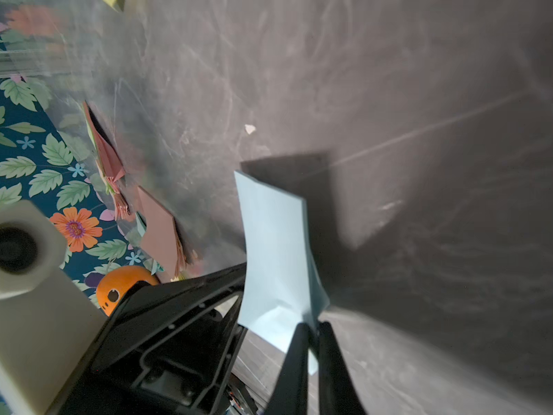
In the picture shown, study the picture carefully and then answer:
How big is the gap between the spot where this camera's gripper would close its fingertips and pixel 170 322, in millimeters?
71

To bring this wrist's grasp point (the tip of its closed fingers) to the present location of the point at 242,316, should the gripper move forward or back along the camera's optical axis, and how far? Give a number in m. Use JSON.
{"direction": "forward", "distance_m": 0.031}

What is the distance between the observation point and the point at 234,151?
0.107m

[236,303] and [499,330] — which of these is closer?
[499,330]

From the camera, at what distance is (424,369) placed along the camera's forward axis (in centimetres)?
8.1

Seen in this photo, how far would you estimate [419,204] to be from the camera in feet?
0.184

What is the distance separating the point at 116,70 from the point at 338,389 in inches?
8.15

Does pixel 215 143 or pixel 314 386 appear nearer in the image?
pixel 215 143

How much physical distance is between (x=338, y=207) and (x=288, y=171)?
0.076 feet

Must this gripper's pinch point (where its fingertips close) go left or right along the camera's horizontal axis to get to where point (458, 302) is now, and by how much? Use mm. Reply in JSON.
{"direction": "right", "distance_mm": 38}

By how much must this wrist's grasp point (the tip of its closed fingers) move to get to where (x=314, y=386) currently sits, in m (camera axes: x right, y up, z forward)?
(0.015, -0.071, 0.072)

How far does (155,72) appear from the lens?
0.129 m

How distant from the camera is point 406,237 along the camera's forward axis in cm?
6.3

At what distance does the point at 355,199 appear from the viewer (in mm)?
70

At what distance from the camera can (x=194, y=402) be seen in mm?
125

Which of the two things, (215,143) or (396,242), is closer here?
(396,242)

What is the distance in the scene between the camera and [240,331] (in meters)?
0.136

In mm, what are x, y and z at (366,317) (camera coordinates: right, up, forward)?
(37, -42, 91)

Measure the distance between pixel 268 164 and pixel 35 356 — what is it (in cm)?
12.1

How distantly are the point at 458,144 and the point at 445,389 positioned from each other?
0.084m

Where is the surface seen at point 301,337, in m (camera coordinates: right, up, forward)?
(0.010, -0.043, 0.083)

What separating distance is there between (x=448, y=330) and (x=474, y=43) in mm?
71

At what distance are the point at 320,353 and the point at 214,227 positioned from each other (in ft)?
0.367

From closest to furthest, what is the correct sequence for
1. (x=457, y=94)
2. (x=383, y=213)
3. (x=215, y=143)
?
(x=457, y=94), (x=383, y=213), (x=215, y=143)

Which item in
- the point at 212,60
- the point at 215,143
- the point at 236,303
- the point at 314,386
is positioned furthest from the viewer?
the point at 314,386

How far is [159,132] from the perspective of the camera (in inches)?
6.41

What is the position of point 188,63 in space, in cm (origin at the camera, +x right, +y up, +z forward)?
(-3.6, 5.7, 10.3)
